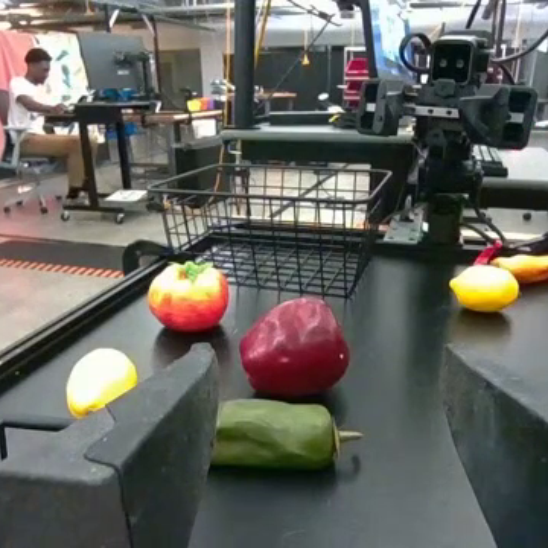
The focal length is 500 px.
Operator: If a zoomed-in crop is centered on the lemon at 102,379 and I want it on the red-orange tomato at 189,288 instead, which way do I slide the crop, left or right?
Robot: right
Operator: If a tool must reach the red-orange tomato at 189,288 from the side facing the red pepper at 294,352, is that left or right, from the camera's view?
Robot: right
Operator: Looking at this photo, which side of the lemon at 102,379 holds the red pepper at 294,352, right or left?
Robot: right
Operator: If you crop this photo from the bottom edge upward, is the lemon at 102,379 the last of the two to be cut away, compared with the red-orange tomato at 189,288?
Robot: no
